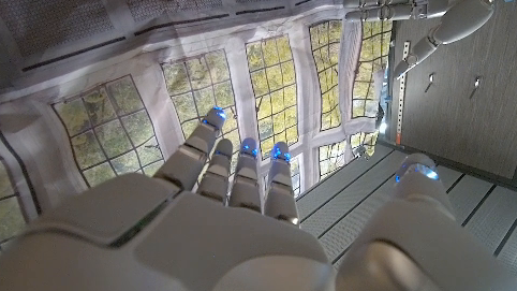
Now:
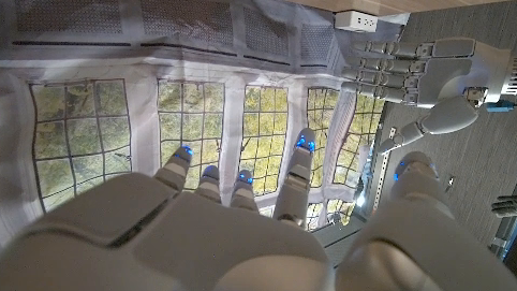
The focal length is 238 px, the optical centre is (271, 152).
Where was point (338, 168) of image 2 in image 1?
[355, 101]
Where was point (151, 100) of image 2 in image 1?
[161, 87]
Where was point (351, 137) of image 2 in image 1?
[363, 66]
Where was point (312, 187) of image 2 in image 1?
[332, 127]
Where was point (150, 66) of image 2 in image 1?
[150, 53]
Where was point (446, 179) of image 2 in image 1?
[471, 83]
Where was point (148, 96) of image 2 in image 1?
[157, 83]
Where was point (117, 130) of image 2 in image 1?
[140, 124]
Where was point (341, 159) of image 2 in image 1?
[356, 92]
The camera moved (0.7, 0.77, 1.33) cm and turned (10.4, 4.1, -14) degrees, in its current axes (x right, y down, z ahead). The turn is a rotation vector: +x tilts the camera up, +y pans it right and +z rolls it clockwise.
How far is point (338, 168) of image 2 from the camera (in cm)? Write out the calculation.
Same point in image 1: (355, 101)
Lens distortion: small
Corrected for the turn = (355, 101) rotated by (-10.4, -4.1, 14) degrees = (340, 164)
Shift in y = 164 - 168 = -4 px, too small to triangulate
Estimated depth ≈ 105.2 cm
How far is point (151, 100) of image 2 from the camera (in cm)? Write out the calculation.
Same point in image 1: (161, 87)
Lens distortion: small
Corrected for the turn = (161, 87) rotated by (-10.4, -4.1, 14) degrees = (159, 104)
Shift in x = 159 - 151 = 8 px, too small to triangulate
Estimated depth ≈ 52.7 cm
